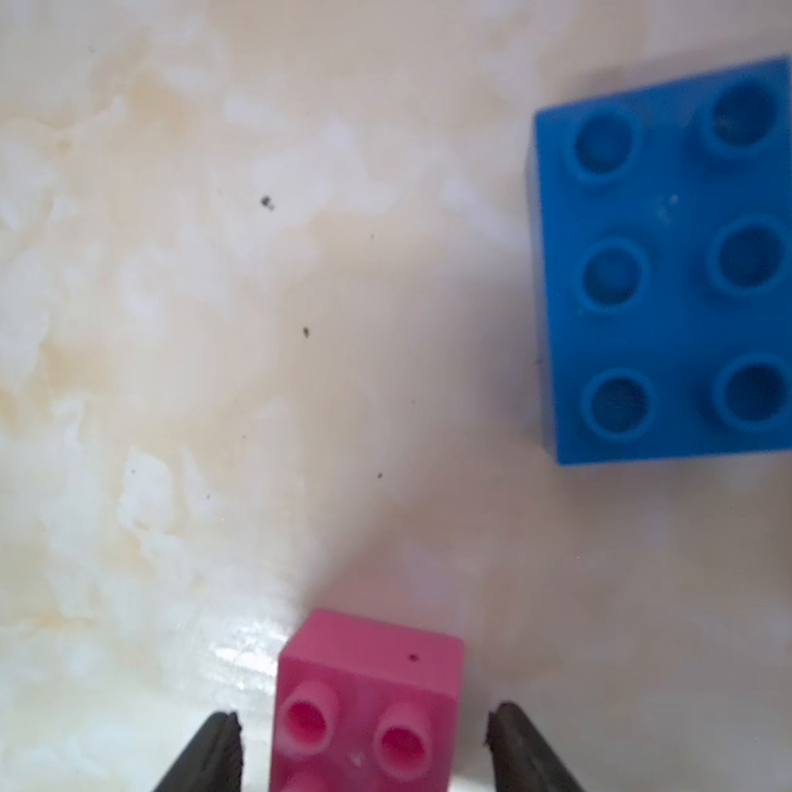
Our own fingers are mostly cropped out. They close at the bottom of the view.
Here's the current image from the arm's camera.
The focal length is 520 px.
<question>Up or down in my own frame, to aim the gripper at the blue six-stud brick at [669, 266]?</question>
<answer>Up</answer>
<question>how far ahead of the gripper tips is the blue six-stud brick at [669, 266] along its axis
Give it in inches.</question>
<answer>0.5 in</answer>
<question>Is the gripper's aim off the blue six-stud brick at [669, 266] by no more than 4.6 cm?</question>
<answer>No</answer>
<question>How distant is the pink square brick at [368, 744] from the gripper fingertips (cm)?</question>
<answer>0.7 cm</answer>
